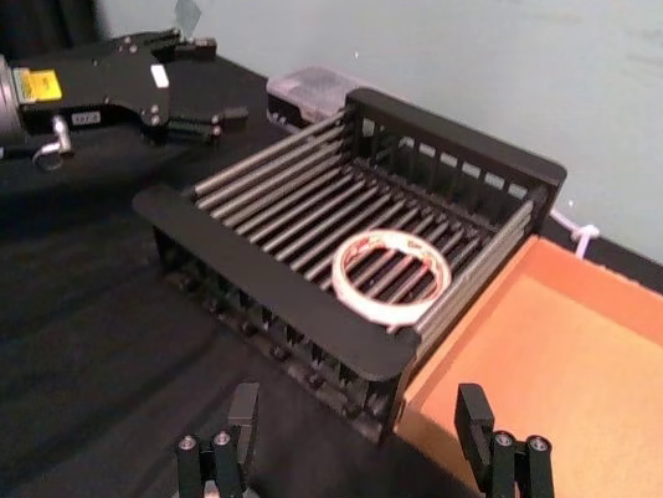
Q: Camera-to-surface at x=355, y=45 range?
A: Roughly 575 mm
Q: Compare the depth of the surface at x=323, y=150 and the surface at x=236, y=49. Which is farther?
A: The surface at x=236, y=49
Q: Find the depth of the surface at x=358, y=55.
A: Roughly 579 mm
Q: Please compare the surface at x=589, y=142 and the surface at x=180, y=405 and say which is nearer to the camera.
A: The surface at x=180, y=405
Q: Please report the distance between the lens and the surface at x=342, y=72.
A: Roughly 608 mm
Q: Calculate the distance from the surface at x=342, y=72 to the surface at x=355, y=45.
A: Roughly 42 mm
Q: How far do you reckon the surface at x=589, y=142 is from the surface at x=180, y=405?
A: Roughly 409 mm
